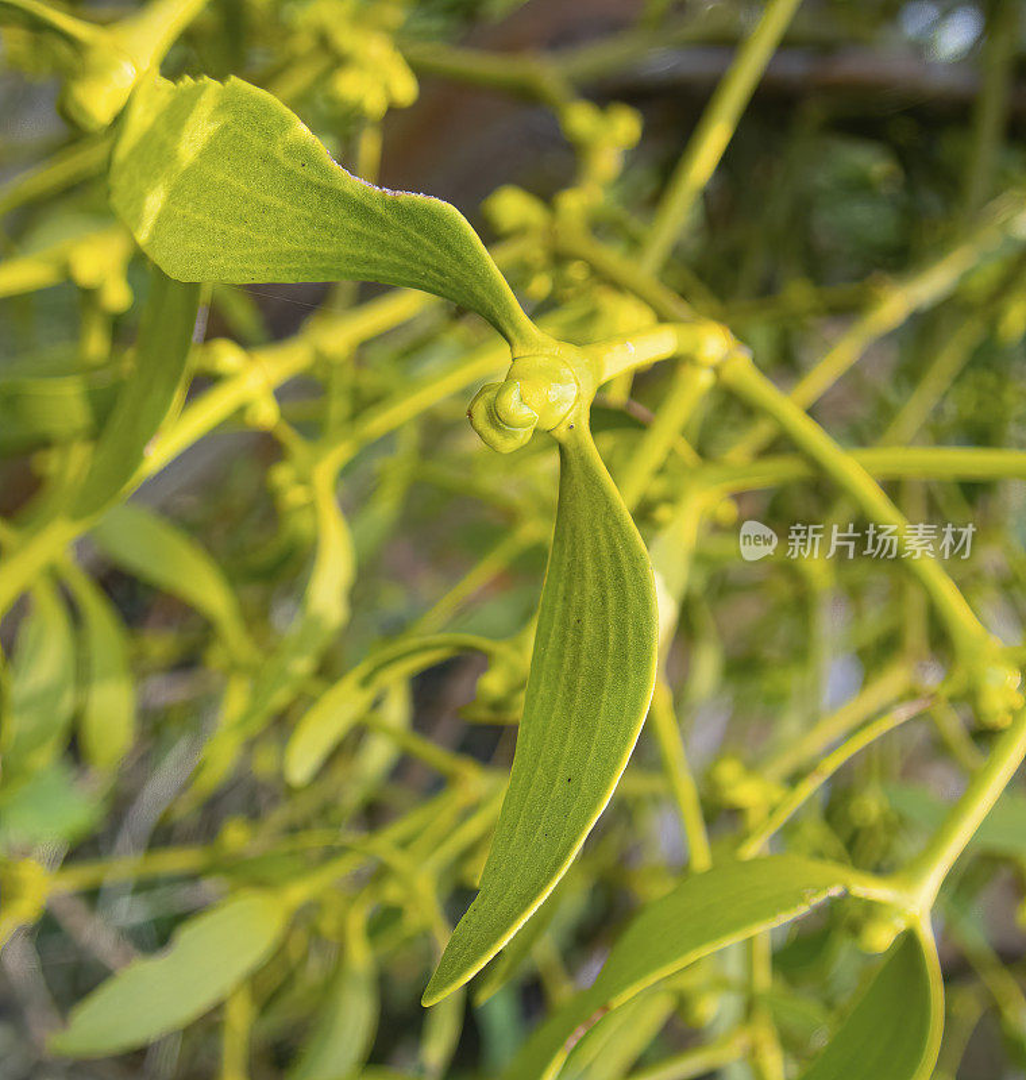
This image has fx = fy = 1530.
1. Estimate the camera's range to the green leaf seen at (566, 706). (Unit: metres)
0.123 metres
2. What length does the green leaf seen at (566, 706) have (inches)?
1.9 inches
